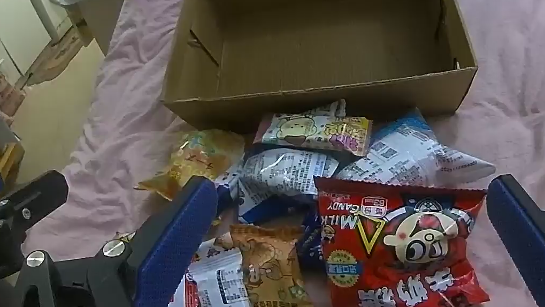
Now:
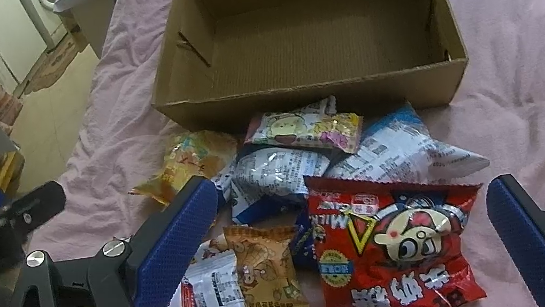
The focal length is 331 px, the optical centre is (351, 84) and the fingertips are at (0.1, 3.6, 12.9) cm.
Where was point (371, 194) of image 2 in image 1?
[381, 196]
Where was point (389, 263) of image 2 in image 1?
[397, 265]
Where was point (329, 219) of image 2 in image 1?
[338, 220]
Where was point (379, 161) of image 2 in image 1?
[388, 164]
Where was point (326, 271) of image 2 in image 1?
[334, 271]
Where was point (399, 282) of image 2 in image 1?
[405, 284]
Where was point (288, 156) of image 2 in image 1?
[297, 157]
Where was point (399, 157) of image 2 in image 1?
[408, 161]
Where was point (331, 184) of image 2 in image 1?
[342, 185]
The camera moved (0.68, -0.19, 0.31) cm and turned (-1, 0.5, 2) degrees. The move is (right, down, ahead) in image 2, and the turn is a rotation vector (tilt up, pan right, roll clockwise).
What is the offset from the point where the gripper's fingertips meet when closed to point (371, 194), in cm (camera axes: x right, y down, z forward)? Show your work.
Match in image 1: (381, 196)
Lens distortion: small
Corrected for the turn = (381, 196) rotated by (1, -0.5, -2) degrees = (382, 188)
Disparity in x = 382 - 371 = 11 px
Pixels from centre = 382 - 351 = 31 px
Depth = (focal length * move right - pixels from centre * move ahead) / disparity = (331 * 0.68 - 31 * 0.31) / 11 = (225.08 - 9.61) / 11 = 215.47 / 11 = 19.6 cm
Right of the camera ~ 1.3 cm
Down from the camera ~ 6.7 cm
Offset = (right, down, depth) - fingertips = (1.3, 6.7, 19.6) - (0.1, 3.6, 12.9) = (1.2, 3.1, 6.7) cm
Between the fingers? no
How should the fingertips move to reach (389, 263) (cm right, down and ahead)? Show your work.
Match in image 1: (397, 265)
Lens distortion: too large to triangulate
Depth by eye ~ 16.4 cm
Right of the camera ~ 2.1 cm
Down from the camera ~ 10.0 cm
Offset = (right, down, depth) - fingertips = (2.1, 10.0, 16.4) - (0.1, 3.6, 12.9) = (2.0, 6.4, 3.5) cm
Between the fingers? no
